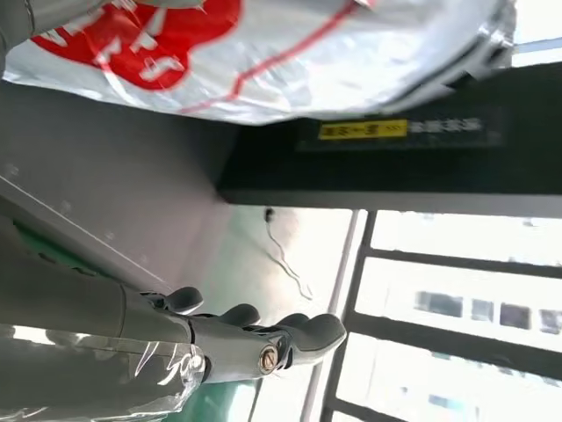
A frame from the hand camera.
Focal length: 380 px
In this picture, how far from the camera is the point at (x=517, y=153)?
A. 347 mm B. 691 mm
A. 347 mm
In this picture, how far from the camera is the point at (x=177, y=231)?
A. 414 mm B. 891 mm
A. 414 mm
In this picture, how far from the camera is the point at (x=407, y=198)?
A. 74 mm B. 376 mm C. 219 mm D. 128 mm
B. 376 mm
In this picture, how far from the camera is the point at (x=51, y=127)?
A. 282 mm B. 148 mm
A. 282 mm
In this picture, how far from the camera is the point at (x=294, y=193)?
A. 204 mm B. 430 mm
B. 430 mm
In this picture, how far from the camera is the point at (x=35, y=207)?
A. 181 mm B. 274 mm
B. 274 mm
